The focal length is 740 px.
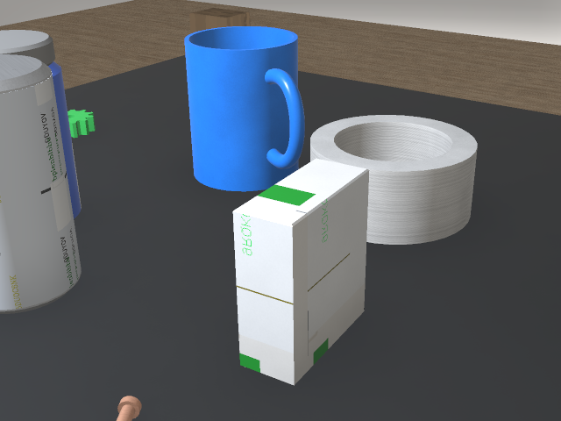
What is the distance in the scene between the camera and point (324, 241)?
12.80 inches

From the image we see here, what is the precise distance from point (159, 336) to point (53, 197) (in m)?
0.088

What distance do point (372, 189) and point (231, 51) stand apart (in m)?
0.134

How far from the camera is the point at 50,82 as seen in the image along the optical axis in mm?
366

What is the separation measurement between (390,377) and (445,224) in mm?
146

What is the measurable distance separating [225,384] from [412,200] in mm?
170

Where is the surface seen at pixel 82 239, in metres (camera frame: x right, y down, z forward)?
(-0.123, 0.018, 0.465)

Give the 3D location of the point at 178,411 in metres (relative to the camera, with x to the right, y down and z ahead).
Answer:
(-0.043, 0.086, 0.317)

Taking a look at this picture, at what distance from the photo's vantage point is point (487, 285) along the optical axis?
40.6cm

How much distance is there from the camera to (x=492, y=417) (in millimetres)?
310

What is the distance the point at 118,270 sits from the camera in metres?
0.428

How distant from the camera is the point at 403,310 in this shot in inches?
15.14

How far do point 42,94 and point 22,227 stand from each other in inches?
2.61

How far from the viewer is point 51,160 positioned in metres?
0.372

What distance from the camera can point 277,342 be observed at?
0.326 metres

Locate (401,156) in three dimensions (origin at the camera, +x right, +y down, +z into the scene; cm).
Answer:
(8.5, -3.8, 52.2)

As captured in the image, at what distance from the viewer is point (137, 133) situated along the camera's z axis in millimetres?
644

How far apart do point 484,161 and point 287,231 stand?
1.042ft
